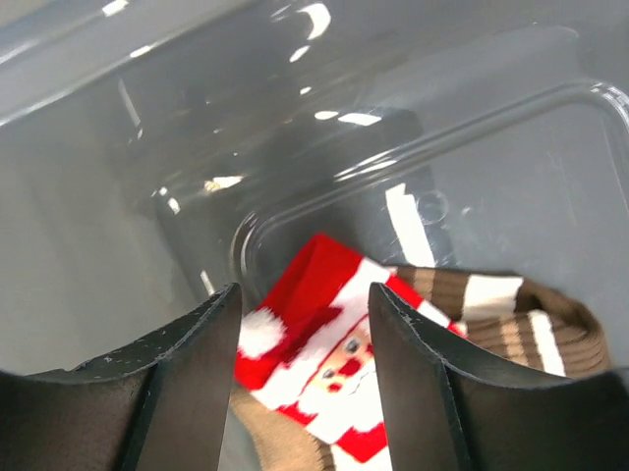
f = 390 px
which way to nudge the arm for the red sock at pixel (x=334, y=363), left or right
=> Right.
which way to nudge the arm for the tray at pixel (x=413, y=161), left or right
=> Right.
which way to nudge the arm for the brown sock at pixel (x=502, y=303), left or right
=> Right.
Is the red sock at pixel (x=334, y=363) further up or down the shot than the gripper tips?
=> Down.
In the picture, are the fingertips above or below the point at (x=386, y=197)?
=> Below.
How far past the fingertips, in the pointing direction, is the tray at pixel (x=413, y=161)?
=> Approximately 54 mm.
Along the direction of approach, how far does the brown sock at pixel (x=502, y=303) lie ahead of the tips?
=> Approximately 6 mm.
